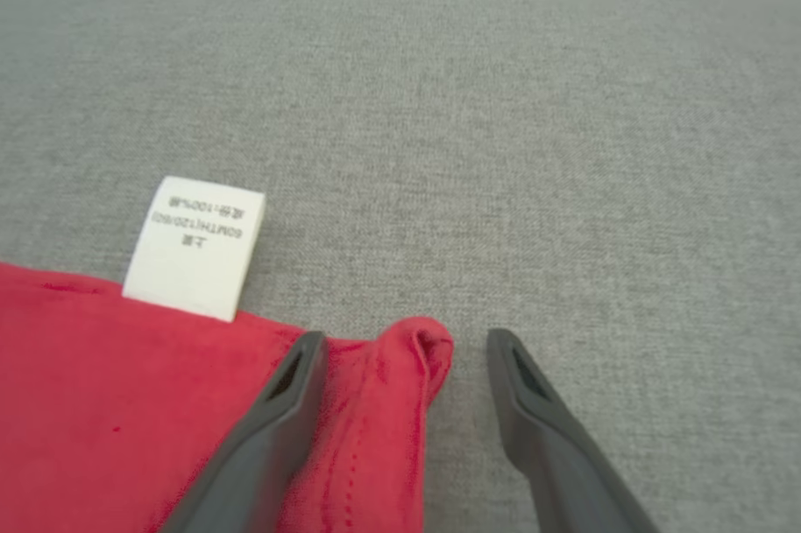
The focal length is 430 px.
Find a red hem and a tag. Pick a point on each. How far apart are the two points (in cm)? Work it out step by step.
Red hem: at (373, 486), depth ≈ 8.0 cm
Tag: at (194, 248), depth ≈ 10.2 cm
Offset in the image plane ≈ 6.4 cm
Depth offset = 10.2 - 8.0 = 2.2 cm
Straight-line distance = √(offset in the image plane² + depth offset²) = √(6.4² + 2.2²) = 6.8 cm
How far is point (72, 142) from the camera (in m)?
0.136
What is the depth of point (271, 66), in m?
0.156
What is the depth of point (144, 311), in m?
0.104
